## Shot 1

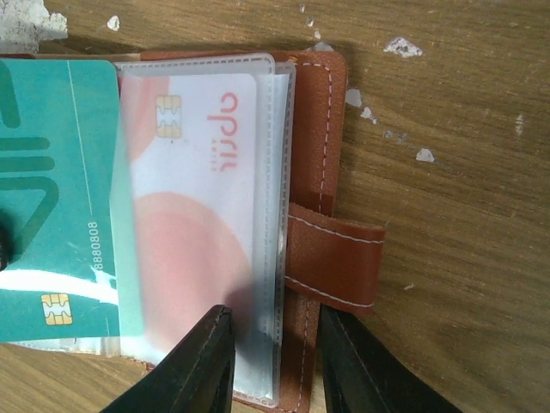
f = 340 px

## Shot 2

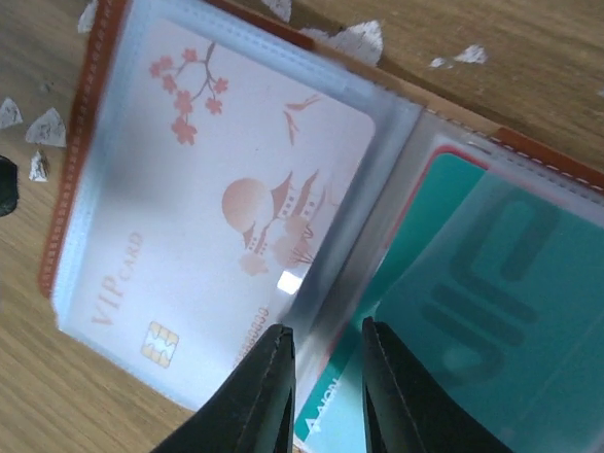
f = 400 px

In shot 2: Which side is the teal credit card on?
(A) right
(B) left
(A)
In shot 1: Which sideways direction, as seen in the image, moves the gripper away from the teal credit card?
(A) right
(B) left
(A)
